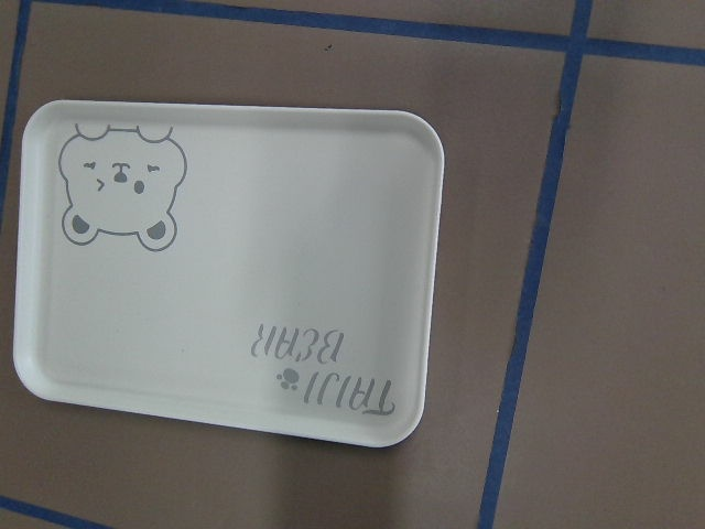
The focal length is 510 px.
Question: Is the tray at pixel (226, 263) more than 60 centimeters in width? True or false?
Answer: false

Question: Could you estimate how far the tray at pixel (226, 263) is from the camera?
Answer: Roughly 0.364 meters.

